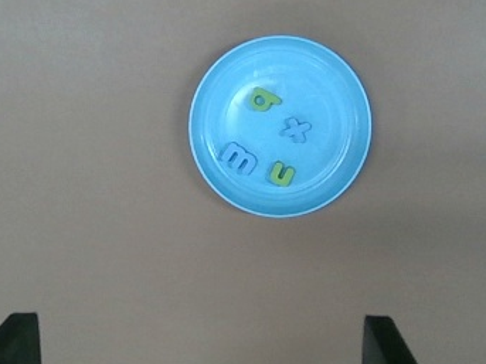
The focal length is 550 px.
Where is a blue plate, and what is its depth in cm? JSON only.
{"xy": [336, 162], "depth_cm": 62.0}
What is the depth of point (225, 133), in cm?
62.0
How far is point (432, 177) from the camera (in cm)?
63.3
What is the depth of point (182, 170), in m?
0.630
